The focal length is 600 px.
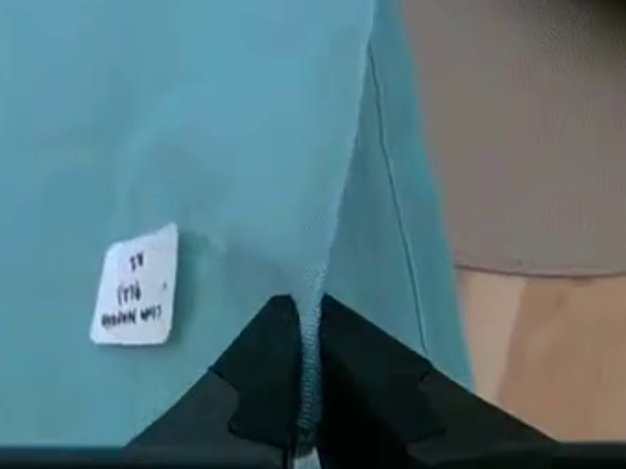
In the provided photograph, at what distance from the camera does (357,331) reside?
8.7cm

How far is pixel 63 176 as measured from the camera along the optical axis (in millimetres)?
213

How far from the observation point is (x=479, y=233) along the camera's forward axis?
0.217m

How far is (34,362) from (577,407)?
0.599ft

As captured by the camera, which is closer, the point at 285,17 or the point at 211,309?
the point at 211,309

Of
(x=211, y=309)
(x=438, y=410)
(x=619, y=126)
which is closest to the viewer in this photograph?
(x=438, y=410)

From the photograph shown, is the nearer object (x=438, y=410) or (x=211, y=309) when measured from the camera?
(x=438, y=410)

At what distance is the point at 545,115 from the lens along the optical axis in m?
0.228

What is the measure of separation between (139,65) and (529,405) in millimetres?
183

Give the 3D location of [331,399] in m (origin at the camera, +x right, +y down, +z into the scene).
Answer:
(0.002, 0.022, 0.082)

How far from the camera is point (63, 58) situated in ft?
0.729

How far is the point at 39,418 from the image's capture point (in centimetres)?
19.5

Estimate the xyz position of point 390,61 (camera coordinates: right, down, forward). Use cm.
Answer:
(2.8, -6.5, 22.8)

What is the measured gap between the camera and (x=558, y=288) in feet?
0.705

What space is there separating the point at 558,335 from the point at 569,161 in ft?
0.204

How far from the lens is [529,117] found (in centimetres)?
22.8

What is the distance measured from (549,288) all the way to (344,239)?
7.2cm

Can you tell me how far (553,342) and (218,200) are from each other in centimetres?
12.3

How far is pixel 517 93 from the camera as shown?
0.230m

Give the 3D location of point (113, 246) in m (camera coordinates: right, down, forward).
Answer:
(-0.072, 0.004, 0.208)

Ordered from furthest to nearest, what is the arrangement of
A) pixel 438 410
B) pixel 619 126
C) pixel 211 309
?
pixel 619 126, pixel 211 309, pixel 438 410
